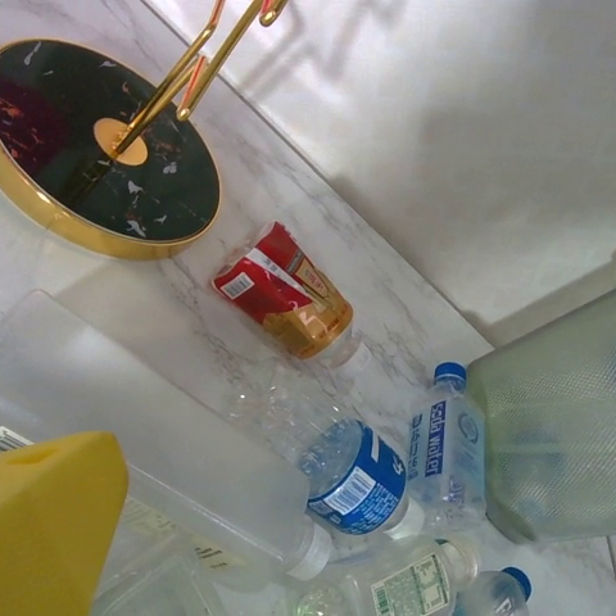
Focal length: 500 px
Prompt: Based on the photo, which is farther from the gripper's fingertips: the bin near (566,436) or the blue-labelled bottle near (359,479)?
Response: The bin.

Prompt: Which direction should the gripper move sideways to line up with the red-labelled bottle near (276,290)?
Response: Left.

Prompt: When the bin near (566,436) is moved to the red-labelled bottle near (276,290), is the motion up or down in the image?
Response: Up.

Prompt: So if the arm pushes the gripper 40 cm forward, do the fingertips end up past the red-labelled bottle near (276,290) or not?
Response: Yes.

